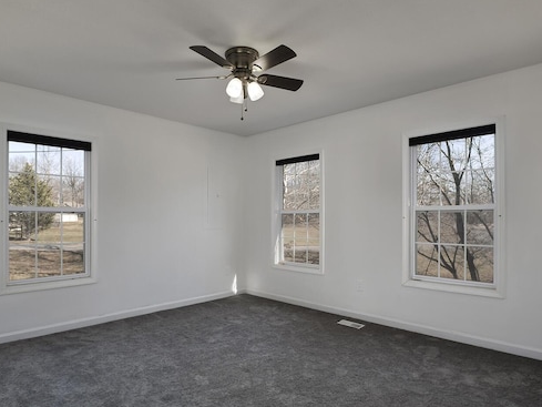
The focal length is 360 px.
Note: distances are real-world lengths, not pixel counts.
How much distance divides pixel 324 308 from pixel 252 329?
1.16 metres

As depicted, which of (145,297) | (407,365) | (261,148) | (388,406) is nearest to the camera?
(388,406)

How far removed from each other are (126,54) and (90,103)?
1.43 metres

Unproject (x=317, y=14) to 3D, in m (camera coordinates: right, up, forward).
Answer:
(0.30, 1.22, 2.39)

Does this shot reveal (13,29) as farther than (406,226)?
No

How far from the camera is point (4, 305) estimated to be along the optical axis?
335 centimetres

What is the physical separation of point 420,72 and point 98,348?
12.6 feet

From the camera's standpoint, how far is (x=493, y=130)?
344cm

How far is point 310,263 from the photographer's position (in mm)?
4934

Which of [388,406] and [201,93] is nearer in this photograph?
[388,406]

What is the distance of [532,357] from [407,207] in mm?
1692

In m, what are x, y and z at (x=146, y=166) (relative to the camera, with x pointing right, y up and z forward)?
(-1.56, 0.46, 4.51)

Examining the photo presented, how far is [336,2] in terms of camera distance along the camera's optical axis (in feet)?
7.43

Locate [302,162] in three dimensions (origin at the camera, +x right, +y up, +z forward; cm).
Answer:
(42, 57, 507)

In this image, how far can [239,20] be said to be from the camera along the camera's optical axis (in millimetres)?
2424

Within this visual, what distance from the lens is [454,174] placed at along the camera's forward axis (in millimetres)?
3748

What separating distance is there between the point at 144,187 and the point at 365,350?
3112 mm

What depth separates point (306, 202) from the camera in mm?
5027

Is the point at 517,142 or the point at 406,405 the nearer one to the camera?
the point at 406,405

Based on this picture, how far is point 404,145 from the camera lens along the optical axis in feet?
13.1

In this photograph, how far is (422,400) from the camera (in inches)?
95.0

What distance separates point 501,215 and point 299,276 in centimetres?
247

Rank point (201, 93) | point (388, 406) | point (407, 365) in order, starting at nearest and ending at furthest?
point (388, 406) → point (407, 365) → point (201, 93)
